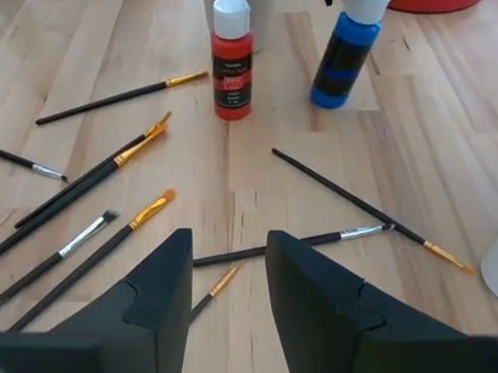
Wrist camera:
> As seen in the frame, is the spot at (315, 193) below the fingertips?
No.
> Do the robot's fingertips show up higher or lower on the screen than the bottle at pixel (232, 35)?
In the 2D image, the robot's fingertips appear lower than the bottle at pixel (232, 35).
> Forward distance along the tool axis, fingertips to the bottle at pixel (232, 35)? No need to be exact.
0.23 m or so.
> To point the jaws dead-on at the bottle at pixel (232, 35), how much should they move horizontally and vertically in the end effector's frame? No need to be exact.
It's 0.01 m right and 0.07 m up.
